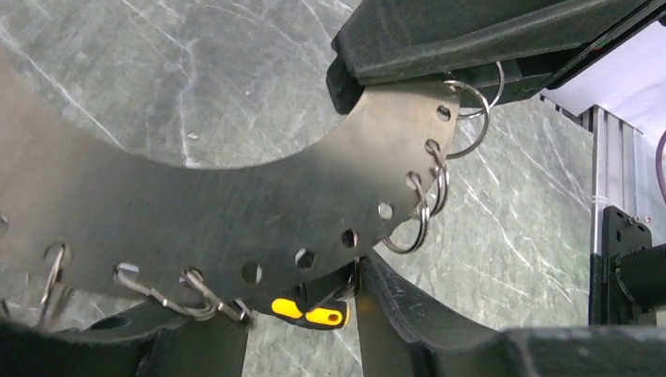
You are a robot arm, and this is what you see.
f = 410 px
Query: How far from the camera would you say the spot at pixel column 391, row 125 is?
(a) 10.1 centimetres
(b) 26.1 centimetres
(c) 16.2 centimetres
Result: (a) 10.1 centimetres
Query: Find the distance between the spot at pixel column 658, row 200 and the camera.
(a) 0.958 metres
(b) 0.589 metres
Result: (b) 0.589 metres
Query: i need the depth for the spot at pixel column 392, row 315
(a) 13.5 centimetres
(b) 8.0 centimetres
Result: (b) 8.0 centimetres
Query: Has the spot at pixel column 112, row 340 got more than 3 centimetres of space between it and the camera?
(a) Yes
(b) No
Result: (a) Yes
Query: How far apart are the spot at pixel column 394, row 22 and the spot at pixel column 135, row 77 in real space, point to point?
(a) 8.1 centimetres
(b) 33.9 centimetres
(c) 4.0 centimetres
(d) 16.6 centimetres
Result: (b) 33.9 centimetres
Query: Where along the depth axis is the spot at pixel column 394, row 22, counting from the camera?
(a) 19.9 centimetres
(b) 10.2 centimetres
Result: (b) 10.2 centimetres
